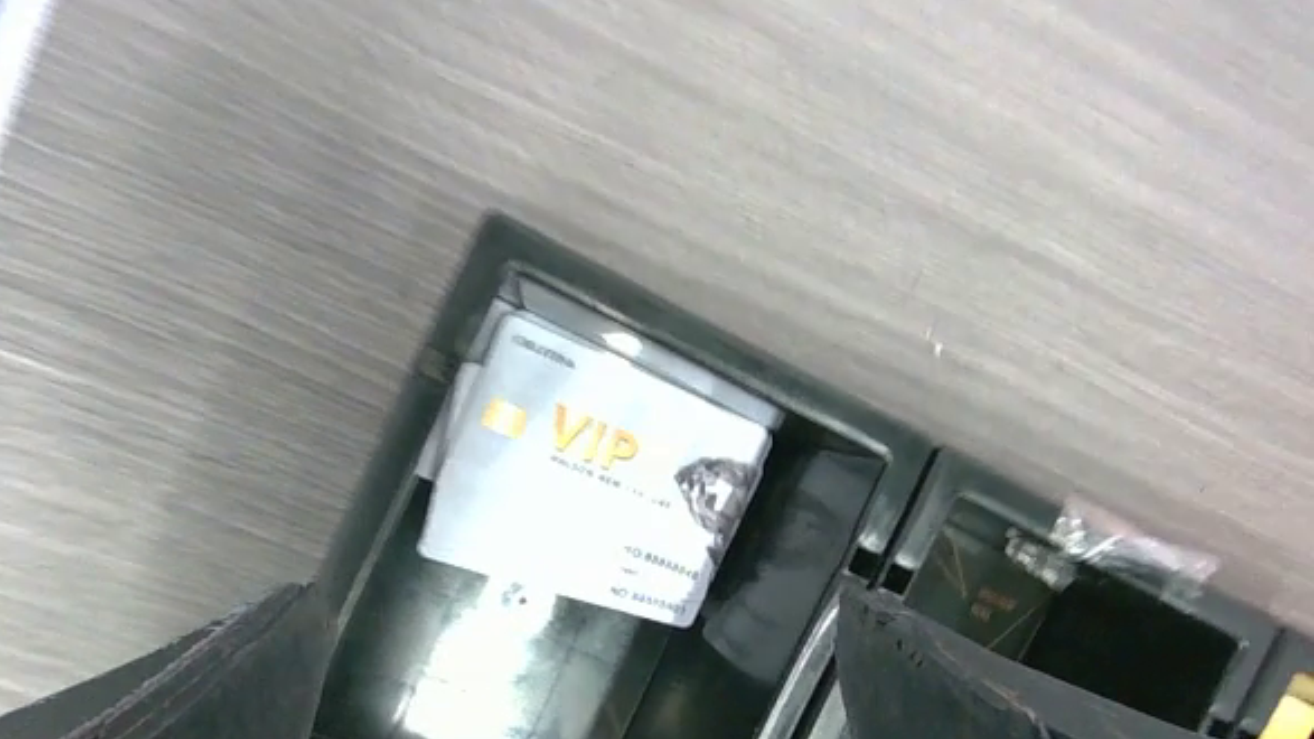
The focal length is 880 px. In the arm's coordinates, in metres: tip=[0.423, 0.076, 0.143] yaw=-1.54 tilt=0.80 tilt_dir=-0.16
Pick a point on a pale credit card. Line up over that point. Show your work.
Pale credit card: at (594, 482)
Spot straight below the gripper: (516, 528)
Error right in the picture ≈ 0.022 m
Error up in the picture ≈ 0.013 m
Picture right, in the arm's axes = (cos(yaw), sin(yaw)) = (cos(-1.54), sin(-1.54)) = (0.031, -1.000)
Picture up, in the arm's axes = (-sin(yaw), cos(yaw)) = (1.000, 0.031)
Move = error right * picture right + error up * picture up = 0.022 * (0.031, -1.000) + 0.013 * (1.000, 0.031) = (0.014, -0.022) m
Target = tip + move = (0.423, 0.076) + (0.014, -0.022) = (0.437, 0.054) m
Distance to move = sqrt(0.014^2 + (-0.022)^2) = 0.026 m
Lined up before moving (within 0.02 m)? 0.026 >= 0.02, so no
